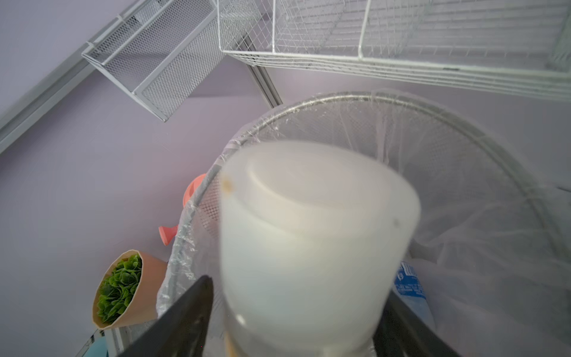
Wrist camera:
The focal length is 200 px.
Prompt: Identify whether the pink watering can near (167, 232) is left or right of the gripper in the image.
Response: left

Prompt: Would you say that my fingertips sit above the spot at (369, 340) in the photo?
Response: yes

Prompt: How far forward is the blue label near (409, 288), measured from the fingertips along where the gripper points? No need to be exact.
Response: 9 cm

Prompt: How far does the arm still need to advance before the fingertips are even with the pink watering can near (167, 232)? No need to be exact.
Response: 28 cm

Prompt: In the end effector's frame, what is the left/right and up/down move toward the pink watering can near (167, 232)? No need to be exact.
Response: left by 26 cm, then down by 23 cm

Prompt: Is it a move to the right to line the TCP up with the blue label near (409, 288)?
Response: yes

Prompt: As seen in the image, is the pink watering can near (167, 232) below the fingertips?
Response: no

